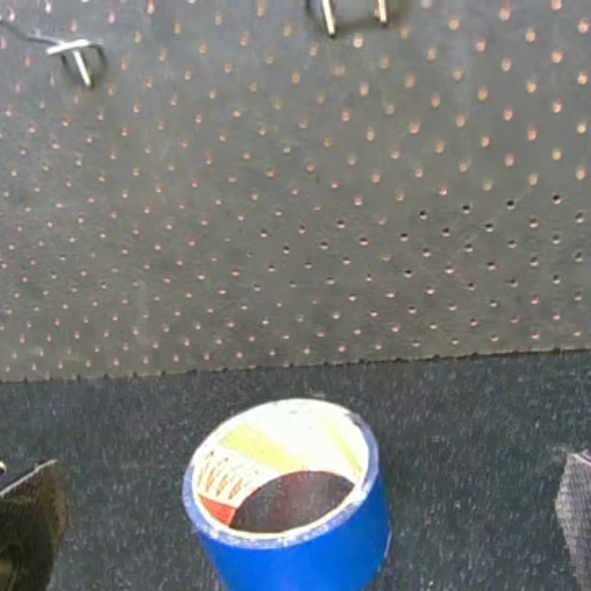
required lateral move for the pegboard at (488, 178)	Right
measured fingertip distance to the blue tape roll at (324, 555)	13.7 centimeters
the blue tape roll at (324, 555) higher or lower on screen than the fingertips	Lower
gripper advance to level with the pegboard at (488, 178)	23.6 centimeters
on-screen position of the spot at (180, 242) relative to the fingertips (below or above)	Above
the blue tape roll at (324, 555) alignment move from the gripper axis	0.3 centimeters right, then 11.9 centimeters down
